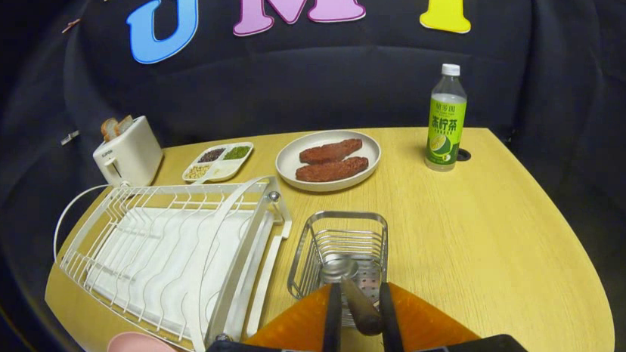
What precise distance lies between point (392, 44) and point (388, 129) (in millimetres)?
266

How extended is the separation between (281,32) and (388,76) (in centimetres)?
31.3

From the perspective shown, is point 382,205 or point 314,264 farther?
point 382,205

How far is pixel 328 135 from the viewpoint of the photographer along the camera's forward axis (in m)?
0.52

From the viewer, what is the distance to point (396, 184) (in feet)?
1.21

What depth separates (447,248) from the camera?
0.25 meters

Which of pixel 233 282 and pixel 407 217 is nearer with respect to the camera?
pixel 233 282

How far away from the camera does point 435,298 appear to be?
0.20m

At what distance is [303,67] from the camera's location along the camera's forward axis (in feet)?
1.93

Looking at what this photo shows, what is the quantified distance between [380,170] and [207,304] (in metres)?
0.35

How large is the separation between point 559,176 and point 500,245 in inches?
22.76

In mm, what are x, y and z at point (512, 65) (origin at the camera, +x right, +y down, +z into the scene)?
(578, -410, 496)

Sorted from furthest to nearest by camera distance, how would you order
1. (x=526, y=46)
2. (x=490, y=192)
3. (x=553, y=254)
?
(x=526, y=46) > (x=490, y=192) > (x=553, y=254)

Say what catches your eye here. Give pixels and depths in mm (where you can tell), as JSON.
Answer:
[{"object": "white toaster", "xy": [126, 151]}, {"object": "wire basket", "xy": [340, 249]}, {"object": "divided snack tray", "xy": [218, 161], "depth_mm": 520}, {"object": "green drink bottle", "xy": [447, 122], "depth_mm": 334}, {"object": "spoon", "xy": [347, 283]}, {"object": "white dish rack", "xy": [173, 260], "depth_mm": 290}]

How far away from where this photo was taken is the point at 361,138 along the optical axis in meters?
0.48

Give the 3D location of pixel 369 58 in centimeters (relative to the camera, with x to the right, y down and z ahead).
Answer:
(12.8, -34.8, 55.7)

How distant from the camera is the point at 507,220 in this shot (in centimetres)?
25.4

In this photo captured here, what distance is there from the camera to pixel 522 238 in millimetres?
223
